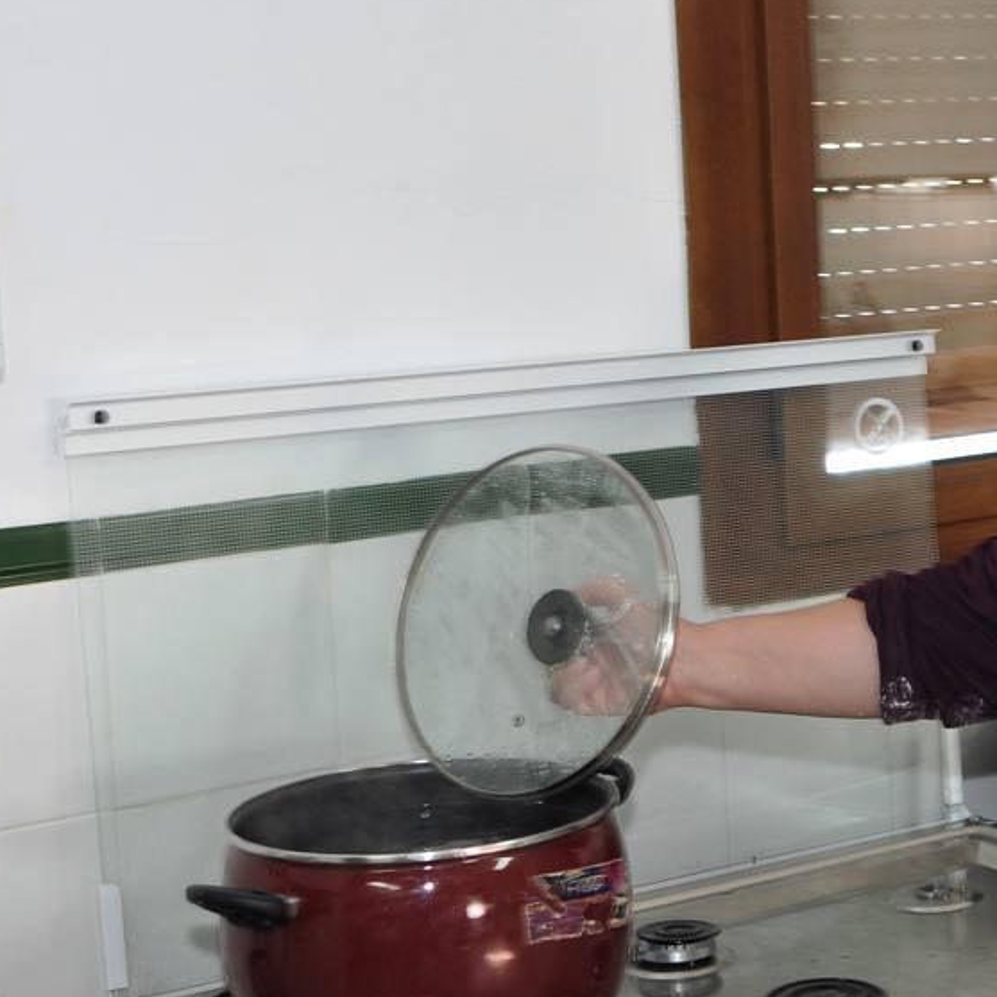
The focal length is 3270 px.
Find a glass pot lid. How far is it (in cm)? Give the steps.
Location: (536, 620)
Edges: (487, 790), (587, 451)
Size in pixels = √((587 - 487)² + (790 - 451)²) = 353 px
Real size ≈ 22.8 cm
Depth = focal length × real size / size in pixels = 3270 × 22.8 / 353 = 211.2 cm
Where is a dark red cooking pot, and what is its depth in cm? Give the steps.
Location: (423, 922)
Edges: (224, 937), (625, 903)
Size in pixels = √((625 - 224)² + (937 - 903)²) = 402 px
Real size ≈ 24.4 cm
Depth = focal length × real size / size in pixels = 3270 × 24.4 / 402 = 198.5 cm
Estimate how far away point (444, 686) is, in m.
2.12
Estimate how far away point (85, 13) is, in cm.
216.9
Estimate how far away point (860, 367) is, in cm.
250.4
